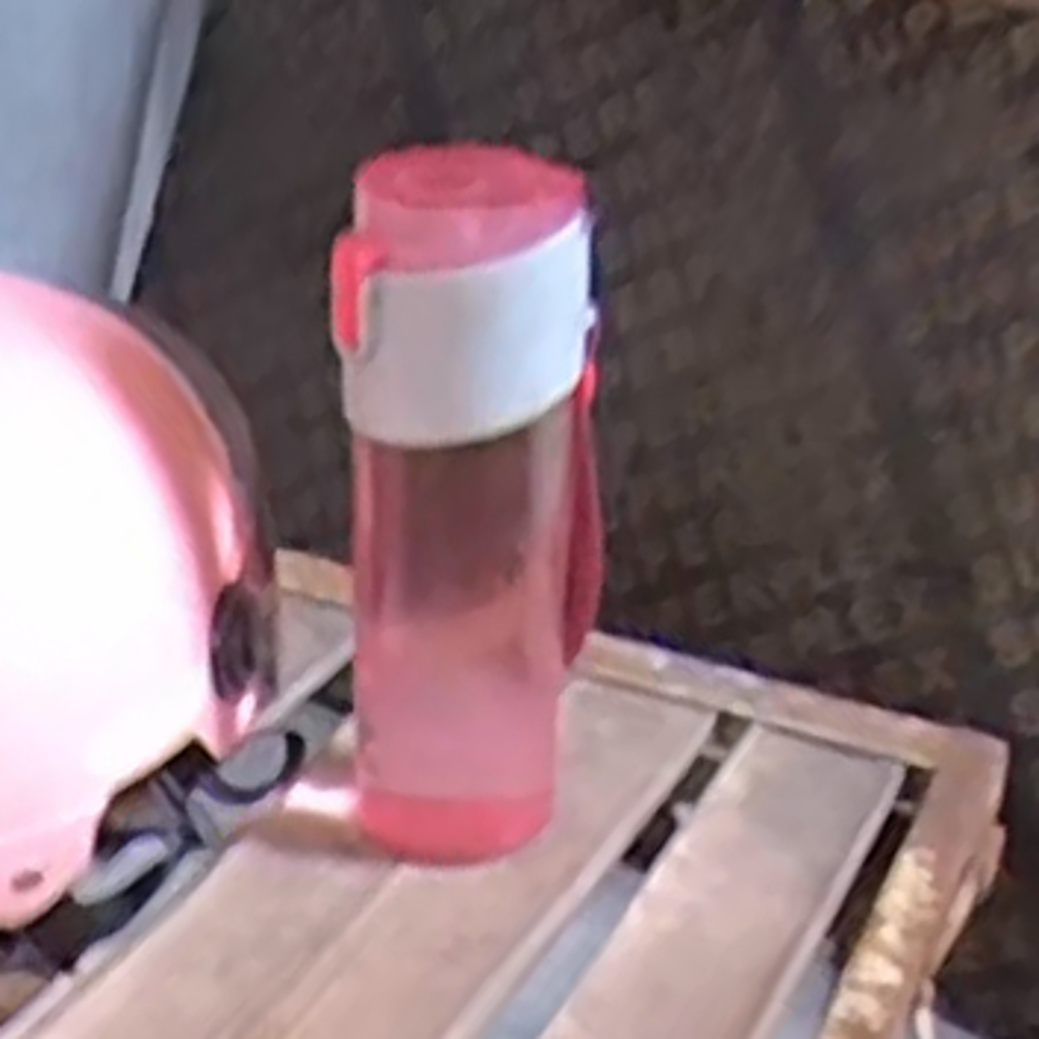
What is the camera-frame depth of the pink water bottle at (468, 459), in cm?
59.1
